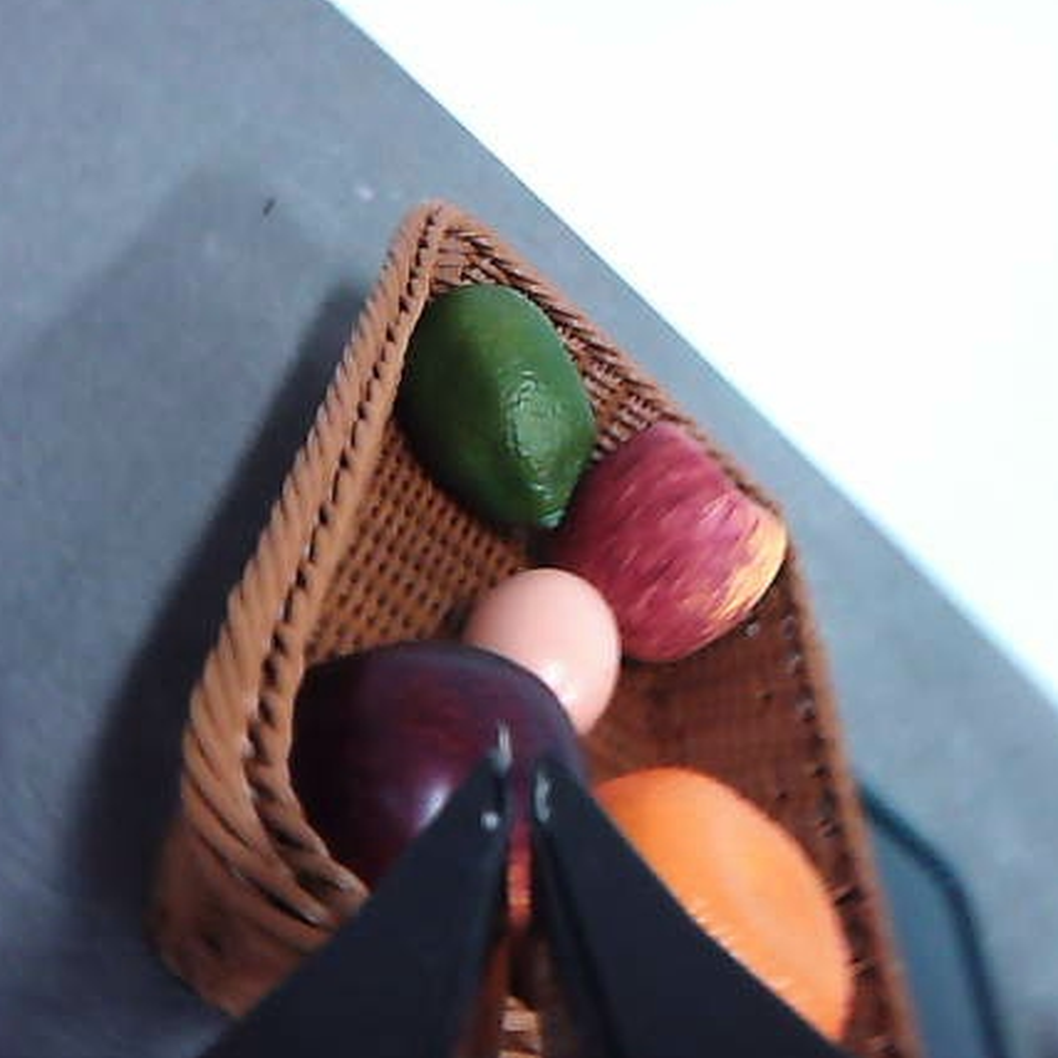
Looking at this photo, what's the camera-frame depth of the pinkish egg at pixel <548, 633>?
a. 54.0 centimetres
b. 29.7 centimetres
b.
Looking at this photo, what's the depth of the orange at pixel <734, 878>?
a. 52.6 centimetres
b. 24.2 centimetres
b.
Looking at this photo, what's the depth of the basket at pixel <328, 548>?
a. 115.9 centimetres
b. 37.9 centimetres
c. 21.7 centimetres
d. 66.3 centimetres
c.
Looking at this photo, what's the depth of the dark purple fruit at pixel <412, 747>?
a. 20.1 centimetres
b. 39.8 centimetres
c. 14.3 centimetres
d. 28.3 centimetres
a.
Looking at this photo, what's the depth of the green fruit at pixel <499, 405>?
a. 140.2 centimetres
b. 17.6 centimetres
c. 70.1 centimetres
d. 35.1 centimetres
d.
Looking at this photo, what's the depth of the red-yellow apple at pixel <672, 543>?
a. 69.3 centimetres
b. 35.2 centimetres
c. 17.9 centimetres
b.
